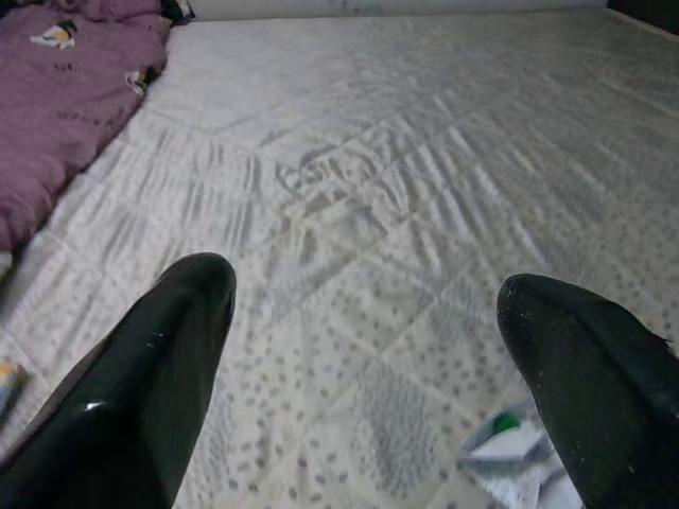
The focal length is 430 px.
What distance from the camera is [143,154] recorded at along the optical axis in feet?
2.216

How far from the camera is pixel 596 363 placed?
0.224 feet

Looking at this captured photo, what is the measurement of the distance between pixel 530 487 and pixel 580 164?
0.499 metres

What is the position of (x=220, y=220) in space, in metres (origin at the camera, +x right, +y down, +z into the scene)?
(-0.153, -0.044, 0.544)

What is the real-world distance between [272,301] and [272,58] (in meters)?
0.751

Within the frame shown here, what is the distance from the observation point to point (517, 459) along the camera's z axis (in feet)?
1.036

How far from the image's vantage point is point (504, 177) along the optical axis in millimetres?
607

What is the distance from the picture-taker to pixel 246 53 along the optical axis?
3.362 feet

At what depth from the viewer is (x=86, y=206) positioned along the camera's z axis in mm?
574

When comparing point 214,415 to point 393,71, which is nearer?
point 214,415

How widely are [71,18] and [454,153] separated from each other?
1029mm

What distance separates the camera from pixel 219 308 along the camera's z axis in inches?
3.66

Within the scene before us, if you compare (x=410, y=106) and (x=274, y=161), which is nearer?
(x=274, y=161)

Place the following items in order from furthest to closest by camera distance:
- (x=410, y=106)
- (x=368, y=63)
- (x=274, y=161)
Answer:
(x=368, y=63) > (x=410, y=106) > (x=274, y=161)

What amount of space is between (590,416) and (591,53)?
3.995 ft

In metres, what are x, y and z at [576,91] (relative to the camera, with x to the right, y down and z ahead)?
(0.467, -0.324, 0.847)

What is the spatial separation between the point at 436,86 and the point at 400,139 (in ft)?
0.811

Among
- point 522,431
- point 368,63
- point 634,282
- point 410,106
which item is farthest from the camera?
point 368,63

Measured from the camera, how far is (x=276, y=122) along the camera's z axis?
2.454 ft

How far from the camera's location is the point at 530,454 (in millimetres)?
318

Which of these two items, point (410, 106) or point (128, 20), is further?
point (128, 20)

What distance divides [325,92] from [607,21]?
93.6 cm

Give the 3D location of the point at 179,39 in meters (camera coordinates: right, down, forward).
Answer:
(-0.416, -0.556, 1.104)
